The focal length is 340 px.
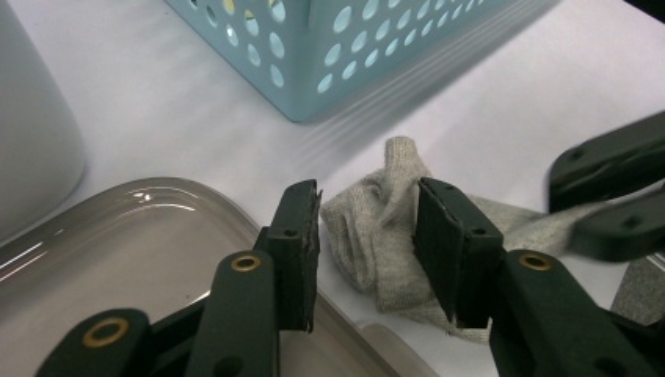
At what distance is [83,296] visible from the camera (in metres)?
0.106

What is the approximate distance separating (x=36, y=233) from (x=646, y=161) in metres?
0.183

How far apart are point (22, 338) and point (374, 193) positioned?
0.111 metres

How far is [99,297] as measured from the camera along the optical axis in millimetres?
107

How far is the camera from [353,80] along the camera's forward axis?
161mm

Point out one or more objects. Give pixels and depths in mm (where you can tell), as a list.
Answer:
- grey sock (377, 236): 100 mm
- clear tray (156, 259)

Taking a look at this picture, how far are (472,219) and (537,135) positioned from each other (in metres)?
0.142

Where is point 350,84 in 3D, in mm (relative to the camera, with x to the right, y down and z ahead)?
(8, -50, 162)

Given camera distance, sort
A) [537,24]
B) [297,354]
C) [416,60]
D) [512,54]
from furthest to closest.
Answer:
[537,24]
[512,54]
[416,60]
[297,354]

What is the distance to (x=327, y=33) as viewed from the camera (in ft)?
0.383

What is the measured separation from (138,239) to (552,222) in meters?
0.128

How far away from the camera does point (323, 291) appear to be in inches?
4.84

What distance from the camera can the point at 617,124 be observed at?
0.664 ft

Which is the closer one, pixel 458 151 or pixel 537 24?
pixel 458 151

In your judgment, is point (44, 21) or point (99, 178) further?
point (44, 21)

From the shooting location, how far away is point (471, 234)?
69 millimetres

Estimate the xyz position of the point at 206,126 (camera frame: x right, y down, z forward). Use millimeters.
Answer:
(-55, -27, 148)

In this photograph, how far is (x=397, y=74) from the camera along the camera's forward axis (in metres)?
0.188
